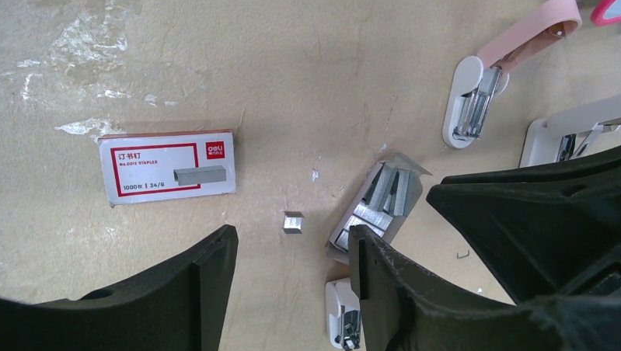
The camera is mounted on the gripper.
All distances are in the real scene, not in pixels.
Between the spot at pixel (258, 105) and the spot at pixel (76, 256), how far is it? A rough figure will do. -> 139 mm.
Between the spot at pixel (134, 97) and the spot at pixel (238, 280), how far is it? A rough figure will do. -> 135 mm.
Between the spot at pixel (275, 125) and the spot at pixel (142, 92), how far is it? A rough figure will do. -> 78 mm.
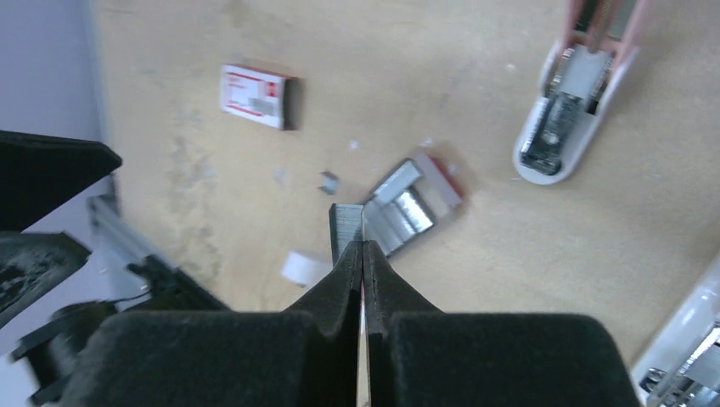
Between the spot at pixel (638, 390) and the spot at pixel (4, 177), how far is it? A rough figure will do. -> 301 mm.
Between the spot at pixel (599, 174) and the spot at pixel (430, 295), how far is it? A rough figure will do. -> 122 mm.
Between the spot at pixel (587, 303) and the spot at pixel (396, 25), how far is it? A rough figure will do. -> 180 mm.
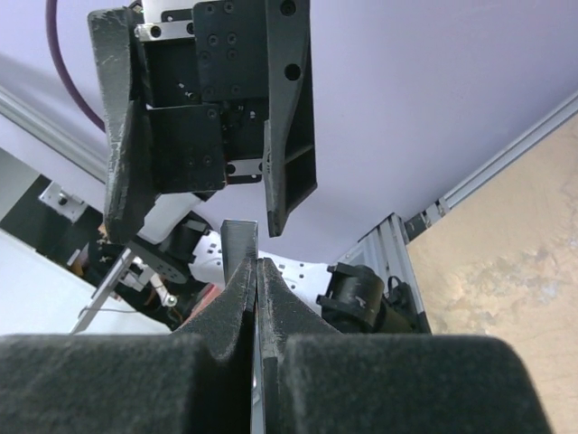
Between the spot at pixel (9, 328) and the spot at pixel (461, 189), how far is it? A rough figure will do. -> 3057 mm.
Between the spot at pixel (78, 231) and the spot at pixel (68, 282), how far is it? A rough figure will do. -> 2203 mm.
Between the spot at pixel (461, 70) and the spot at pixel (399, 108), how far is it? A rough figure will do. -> 105 mm.
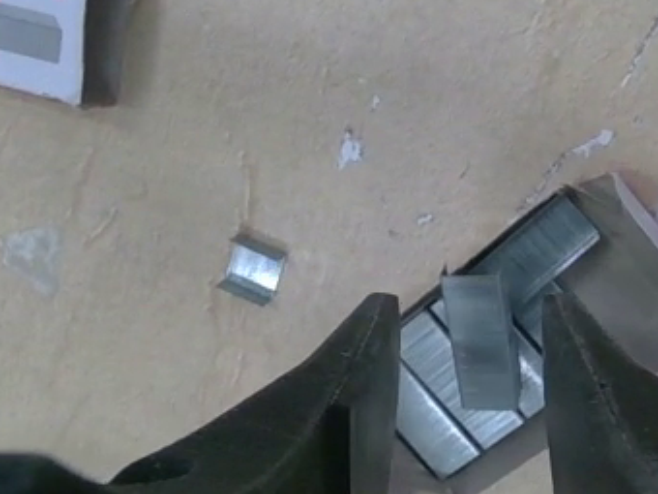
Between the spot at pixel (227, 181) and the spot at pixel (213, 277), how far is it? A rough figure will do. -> 24 mm.
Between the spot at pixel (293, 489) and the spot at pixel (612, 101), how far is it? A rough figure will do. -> 129 mm.
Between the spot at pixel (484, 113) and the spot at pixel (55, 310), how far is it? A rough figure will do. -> 118 mm.
